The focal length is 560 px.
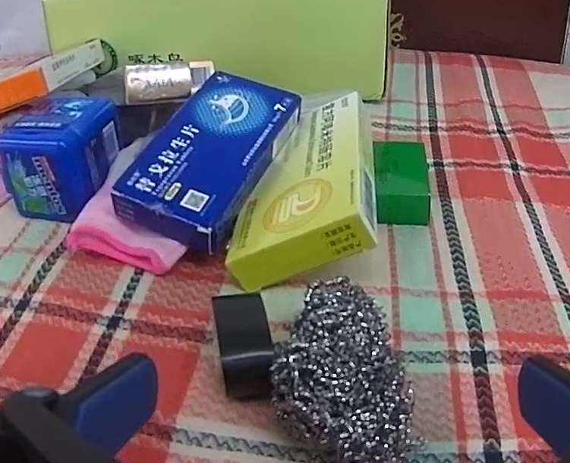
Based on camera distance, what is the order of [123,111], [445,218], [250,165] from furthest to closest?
1. [123,111]
2. [445,218]
3. [250,165]

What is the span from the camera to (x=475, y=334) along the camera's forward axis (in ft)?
0.749

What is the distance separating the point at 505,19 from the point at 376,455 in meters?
0.486

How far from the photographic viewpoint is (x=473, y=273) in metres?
0.262

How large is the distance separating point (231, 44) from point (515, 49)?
303 millimetres

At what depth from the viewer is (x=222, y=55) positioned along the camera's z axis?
41.3 cm

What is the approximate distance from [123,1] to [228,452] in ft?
1.126

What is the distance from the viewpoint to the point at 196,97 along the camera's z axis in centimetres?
30.6

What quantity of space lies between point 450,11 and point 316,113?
0.284 meters

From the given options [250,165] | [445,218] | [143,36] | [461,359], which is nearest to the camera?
[461,359]

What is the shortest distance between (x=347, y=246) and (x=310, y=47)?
0.703 ft

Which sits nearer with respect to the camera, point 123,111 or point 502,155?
point 123,111

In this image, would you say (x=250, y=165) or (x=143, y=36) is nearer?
(x=250, y=165)

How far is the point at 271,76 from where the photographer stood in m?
0.418

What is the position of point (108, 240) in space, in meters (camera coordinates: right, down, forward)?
(-0.086, 0.004, 0.268)

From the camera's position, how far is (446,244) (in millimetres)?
283

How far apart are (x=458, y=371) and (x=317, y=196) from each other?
98mm

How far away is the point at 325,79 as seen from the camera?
41.2 centimetres

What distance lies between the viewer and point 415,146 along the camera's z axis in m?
0.330

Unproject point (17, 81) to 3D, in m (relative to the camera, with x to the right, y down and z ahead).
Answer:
(-0.171, -0.093, 0.321)

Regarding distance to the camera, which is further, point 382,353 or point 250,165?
point 250,165

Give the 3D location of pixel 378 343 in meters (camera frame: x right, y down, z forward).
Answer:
(0.031, 0.038, 0.186)

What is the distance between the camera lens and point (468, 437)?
185mm
